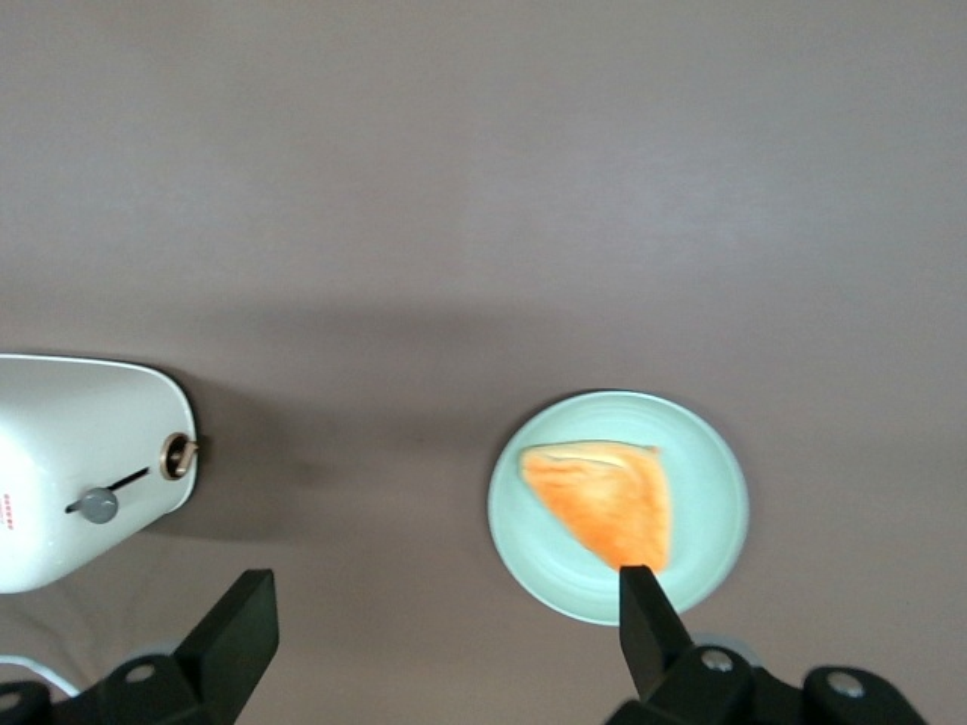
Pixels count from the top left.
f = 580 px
1. how far is the toaster button located at [100, 506] away from the gripper tips
Give it in millimetres. Tell me briefly.
The toaster button located at [100, 506] is 331 millimeters away.
2. Compute the distance along the gripper's forward axis from the finger tips to the round brownish dial located at [180, 453]. Give it in millimetres. Tell me briefly.
The round brownish dial located at [180, 453]: 314 millimeters.
3. The round brownish dial located at [180, 453] - right of the hand or not? (yes/no)
no
